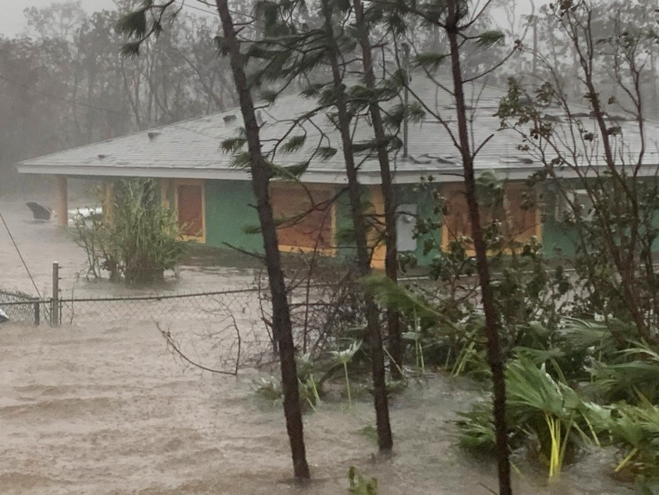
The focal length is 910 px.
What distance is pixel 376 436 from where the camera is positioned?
7496mm

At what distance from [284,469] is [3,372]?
4434mm

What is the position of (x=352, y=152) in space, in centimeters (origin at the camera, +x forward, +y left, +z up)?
(731, -19, 76)

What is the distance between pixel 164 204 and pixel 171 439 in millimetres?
16363

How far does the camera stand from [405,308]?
459cm

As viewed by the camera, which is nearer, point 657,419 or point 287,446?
point 657,419

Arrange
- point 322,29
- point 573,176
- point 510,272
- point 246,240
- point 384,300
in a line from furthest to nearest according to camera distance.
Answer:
point 246,240, point 573,176, point 510,272, point 322,29, point 384,300

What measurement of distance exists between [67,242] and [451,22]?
924 inches

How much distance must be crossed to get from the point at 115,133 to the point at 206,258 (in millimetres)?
32183

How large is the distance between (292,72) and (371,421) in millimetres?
3093

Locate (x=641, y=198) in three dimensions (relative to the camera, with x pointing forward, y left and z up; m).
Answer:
(9.08, -3.11, 0.49)

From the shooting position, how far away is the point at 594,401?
22.7 feet

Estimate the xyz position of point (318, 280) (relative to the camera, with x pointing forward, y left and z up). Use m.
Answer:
(9.98, 0.12, -0.36)

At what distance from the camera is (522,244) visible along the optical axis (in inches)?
374

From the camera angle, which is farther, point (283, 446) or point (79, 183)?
point (79, 183)

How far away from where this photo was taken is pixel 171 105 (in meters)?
50.6

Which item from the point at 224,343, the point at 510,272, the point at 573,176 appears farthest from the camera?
the point at 573,176

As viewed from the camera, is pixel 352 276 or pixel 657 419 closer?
pixel 657 419

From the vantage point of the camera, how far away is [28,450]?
734 cm

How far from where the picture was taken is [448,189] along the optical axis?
60.2 ft

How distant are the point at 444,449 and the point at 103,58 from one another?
4906cm

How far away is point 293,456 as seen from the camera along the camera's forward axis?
21.3 feet

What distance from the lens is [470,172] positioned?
15.2 ft
